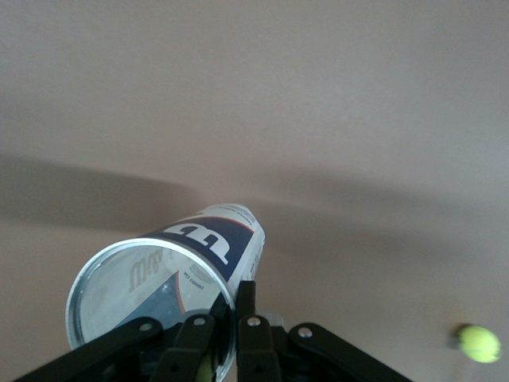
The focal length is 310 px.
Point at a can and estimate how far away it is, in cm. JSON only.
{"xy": [169, 274], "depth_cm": 22.0}
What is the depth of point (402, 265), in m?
0.573
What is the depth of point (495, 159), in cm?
55.7
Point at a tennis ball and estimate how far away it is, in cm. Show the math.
Location: (479, 344)
Edges: (472, 358), (486, 329)
Apparent span = sqrt((486 - 472)^2 + (358 - 329)^2) = 32 px
Actual span ≈ 6.7 cm
Distance from the camera = focal length * actual span / apparent span = 310 * 6.7 / 32 = 64.9 cm
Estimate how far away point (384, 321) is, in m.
0.603
